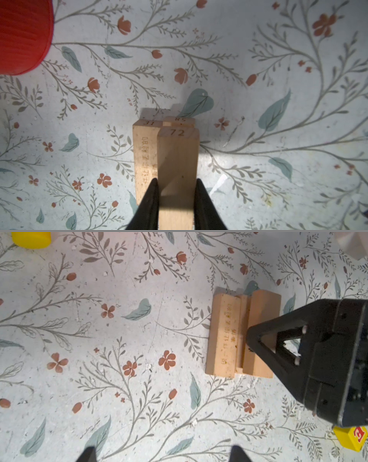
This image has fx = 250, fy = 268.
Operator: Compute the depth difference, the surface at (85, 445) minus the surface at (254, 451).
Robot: -8.2 centimeters
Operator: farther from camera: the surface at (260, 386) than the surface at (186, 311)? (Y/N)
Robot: Y
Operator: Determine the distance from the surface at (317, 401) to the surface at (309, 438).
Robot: 19.1 centimeters
